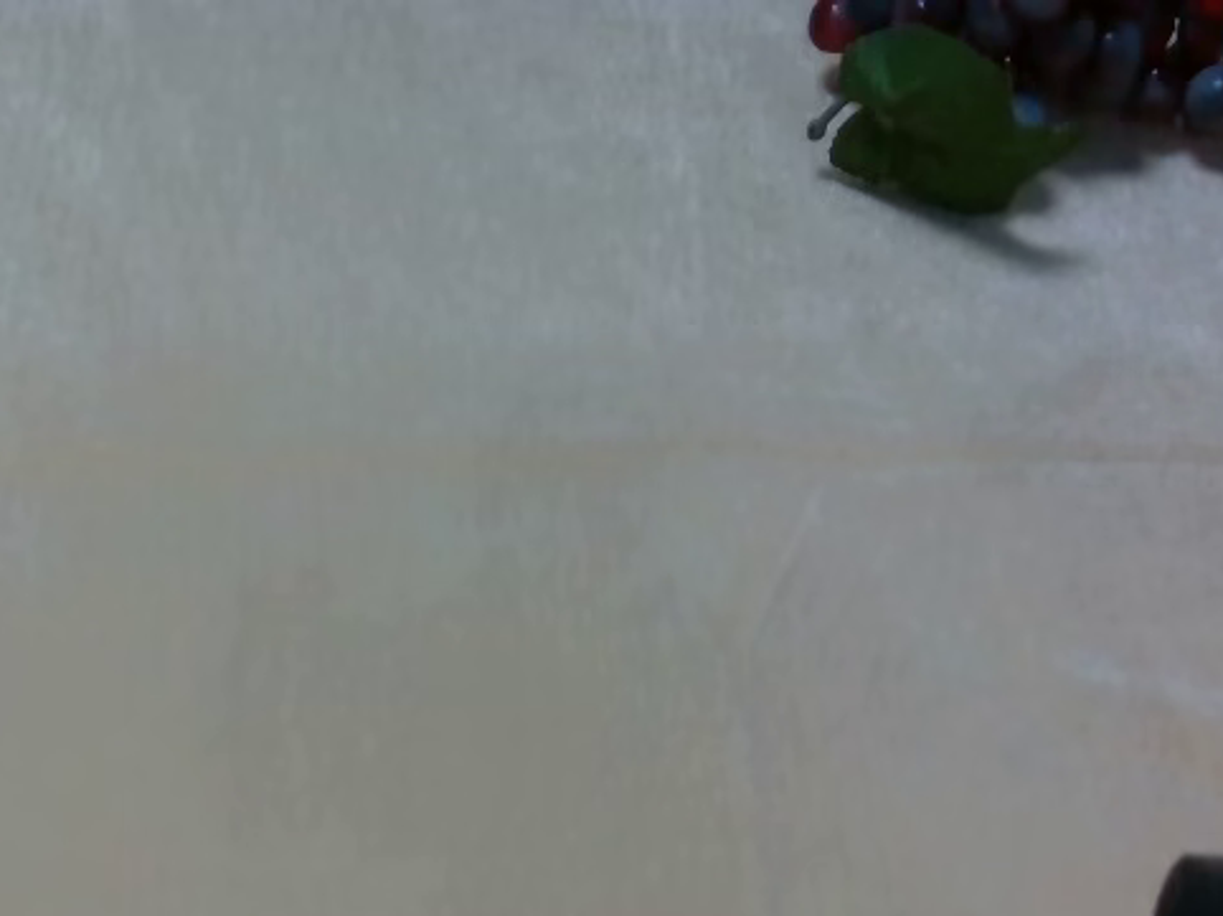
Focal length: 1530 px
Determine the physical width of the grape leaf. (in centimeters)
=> About 6.5 cm
